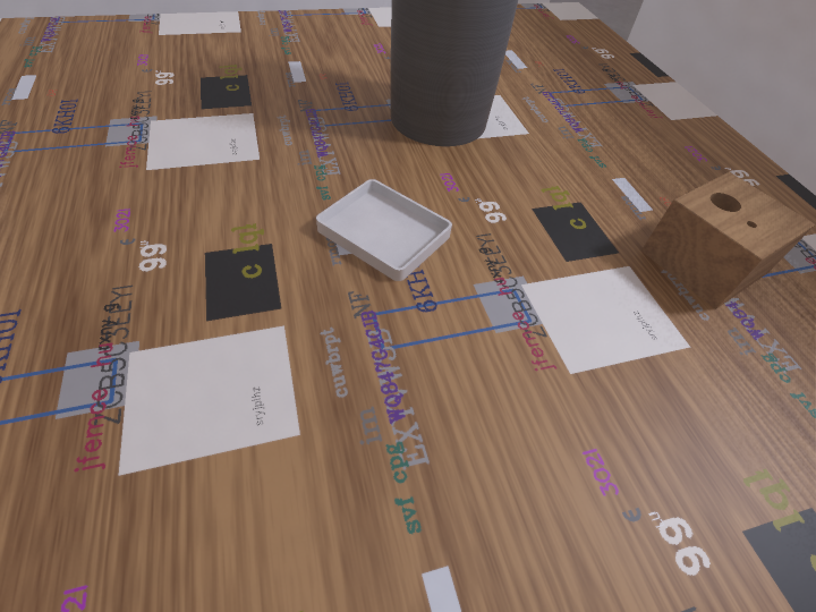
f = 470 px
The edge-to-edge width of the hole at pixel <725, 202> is 20mm.
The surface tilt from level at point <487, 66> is 88 degrees.
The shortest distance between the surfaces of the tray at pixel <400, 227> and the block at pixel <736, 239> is 146mm.
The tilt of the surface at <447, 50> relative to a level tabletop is 89 degrees.
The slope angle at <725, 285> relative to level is 90 degrees.
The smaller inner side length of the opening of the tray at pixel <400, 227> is 61mm.
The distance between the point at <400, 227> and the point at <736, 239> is 221mm.
